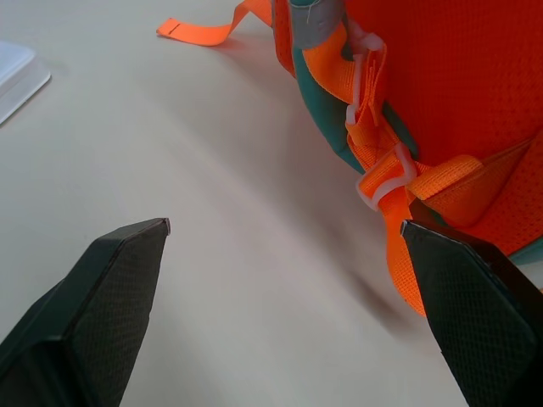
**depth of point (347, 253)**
174mm

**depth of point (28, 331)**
56mm

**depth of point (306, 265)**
176mm

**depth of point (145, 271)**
83mm

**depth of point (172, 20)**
313mm

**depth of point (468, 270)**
69mm

